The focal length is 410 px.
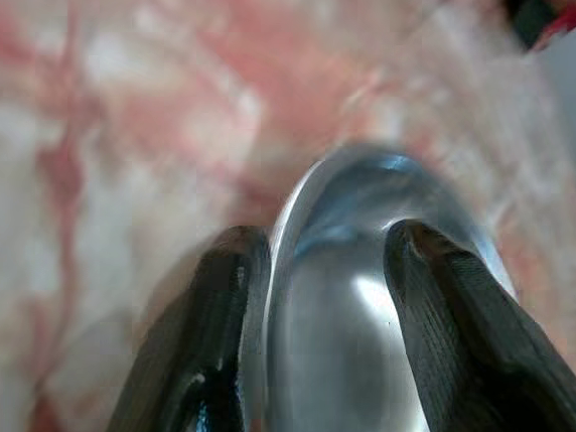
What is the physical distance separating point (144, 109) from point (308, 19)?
150 millimetres

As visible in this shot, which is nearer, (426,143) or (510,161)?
(426,143)

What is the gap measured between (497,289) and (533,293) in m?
0.318

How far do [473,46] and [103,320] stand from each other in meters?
0.500

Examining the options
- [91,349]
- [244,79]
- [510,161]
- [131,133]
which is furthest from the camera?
[510,161]

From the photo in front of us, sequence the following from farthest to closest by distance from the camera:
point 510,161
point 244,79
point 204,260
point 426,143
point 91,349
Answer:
point 510,161, point 426,143, point 244,79, point 91,349, point 204,260

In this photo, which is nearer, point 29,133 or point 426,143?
point 29,133

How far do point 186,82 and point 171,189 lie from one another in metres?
0.056

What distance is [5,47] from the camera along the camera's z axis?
13.7cm

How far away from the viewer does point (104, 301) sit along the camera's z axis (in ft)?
0.415

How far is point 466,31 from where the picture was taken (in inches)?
18.72

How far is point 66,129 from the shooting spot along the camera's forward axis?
0.457 feet

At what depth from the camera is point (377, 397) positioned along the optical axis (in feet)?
0.529

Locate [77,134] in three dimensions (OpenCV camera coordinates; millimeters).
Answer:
(-73, -28, 141)

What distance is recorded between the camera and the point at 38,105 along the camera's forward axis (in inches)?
5.39

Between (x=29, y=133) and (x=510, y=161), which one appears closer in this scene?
(x=29, y=133)

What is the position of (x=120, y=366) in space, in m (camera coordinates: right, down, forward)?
(-0.050, 0.045, 0.122)

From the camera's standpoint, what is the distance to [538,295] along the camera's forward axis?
0.336 meters

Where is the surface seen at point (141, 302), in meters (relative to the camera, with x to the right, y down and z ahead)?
(-0.047, 0.028, 0.133)

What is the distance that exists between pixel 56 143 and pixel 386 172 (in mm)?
129

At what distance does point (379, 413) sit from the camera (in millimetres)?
159

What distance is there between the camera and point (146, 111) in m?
0.162
